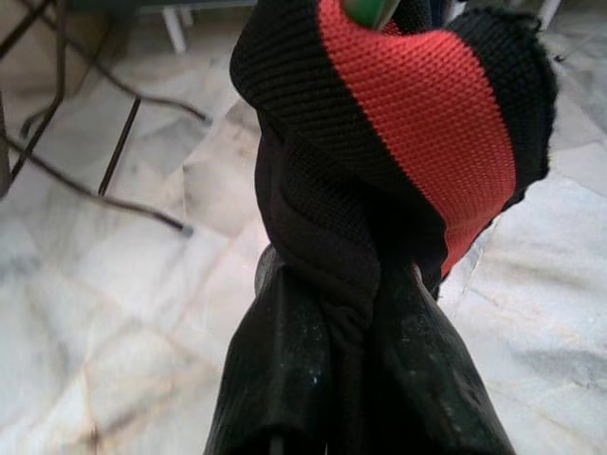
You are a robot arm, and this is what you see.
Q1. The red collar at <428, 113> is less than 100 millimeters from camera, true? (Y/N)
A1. Y

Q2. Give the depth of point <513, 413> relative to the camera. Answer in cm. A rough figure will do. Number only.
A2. 73

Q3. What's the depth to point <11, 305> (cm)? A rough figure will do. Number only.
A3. 88

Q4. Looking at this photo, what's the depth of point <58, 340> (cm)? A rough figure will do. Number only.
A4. 83

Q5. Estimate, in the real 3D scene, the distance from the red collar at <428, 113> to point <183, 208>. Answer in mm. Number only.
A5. 1018

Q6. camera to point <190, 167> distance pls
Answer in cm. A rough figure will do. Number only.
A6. 111

